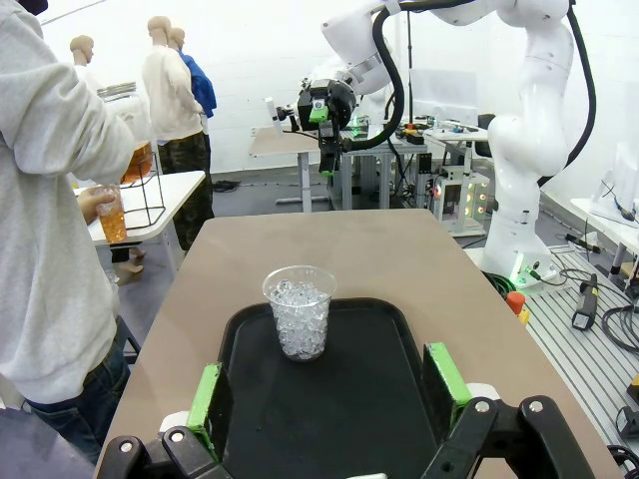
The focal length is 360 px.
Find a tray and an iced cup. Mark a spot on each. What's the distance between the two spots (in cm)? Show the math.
Tray: pixel (342, 414), depth: about 39.3 cm
Iced cup: pixel (298, 291), depth: about 45.3 cm
Offset in the image plane: about 15.0 cm
Depth offset = 45.3 - 39.3 = 6.0 cm
Total distance = sqrt(offset in the image plane^2 + depth offset^2) = sqrt(15.0^2 + 6.0^2) = 16.2 cm
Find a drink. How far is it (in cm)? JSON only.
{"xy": [143, 159], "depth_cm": 79.9}
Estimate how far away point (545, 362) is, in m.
0.445
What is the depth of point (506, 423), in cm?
9.5
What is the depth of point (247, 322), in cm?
53.7
